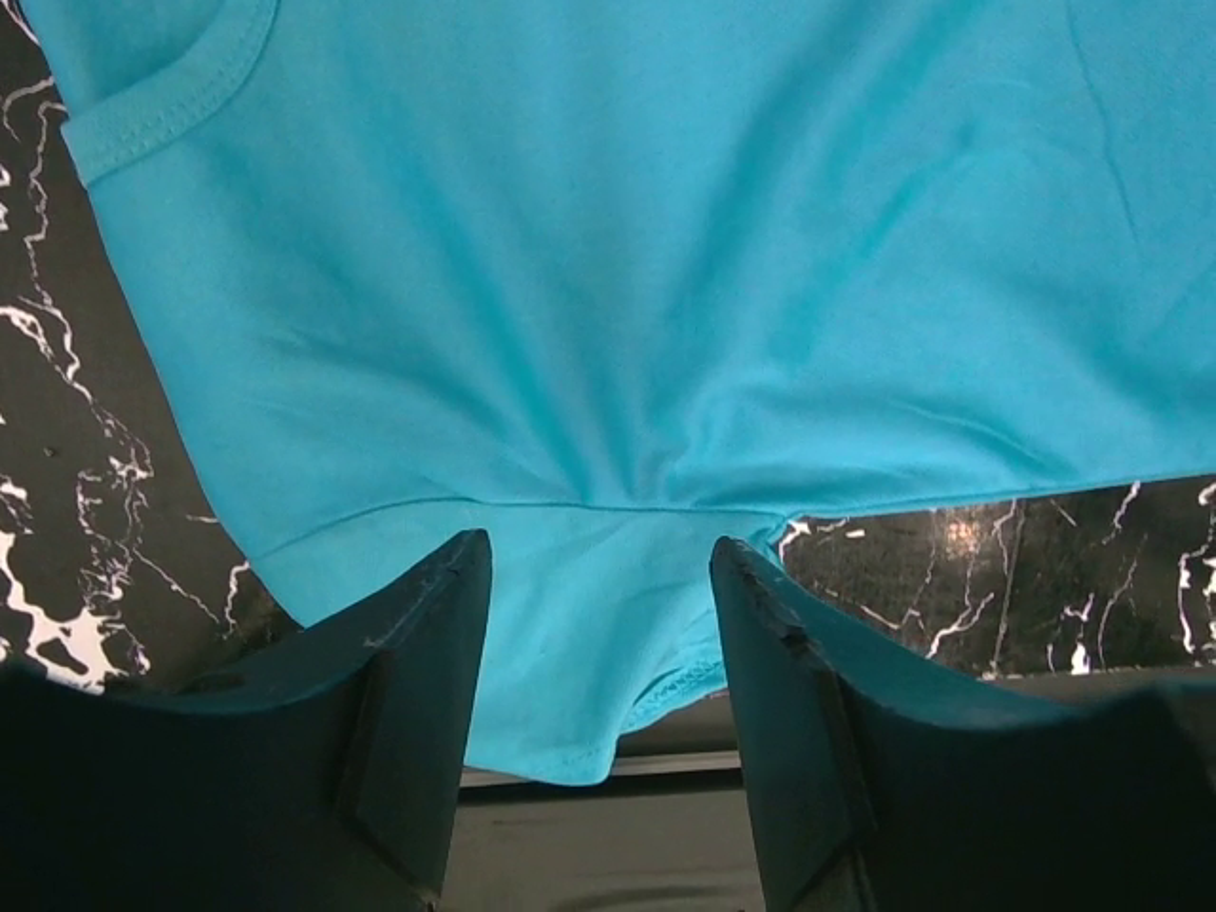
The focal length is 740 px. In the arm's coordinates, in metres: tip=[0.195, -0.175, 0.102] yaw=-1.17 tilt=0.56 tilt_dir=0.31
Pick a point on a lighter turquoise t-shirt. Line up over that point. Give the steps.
Lighter turquoise t-shirt: pixel (610, 284)
Spot straight below the gripper: (587, 434)
Gap right in the image ~ 0.007 m
Gap up in the image ~ 0.047 m
Image right, in the arm's axes = (cos(yaw), sin(yaw)) = (cos(-1.17), sin(-1.17)) = (0.390, -0.921)
Image up, in the arm's axes = (-sin(yaw), cos(yaw)) = (0.921, 0.390)
Move = gap right * image right + gap up * image up = 0.007 * (0.390, -0.921) + 0.047 * (0.921, 0.390) = (0.046, 0.012) m
Target = tip + move = (0.195, -0.175) + (0.046, 0.012) = (0.241, -0.163) m
Distance to move = sqrt(0.046**2 + 0.012**2) = 0.048 m
Lined up already (within 0.02 m)? 0.048 >= 0.02, so no
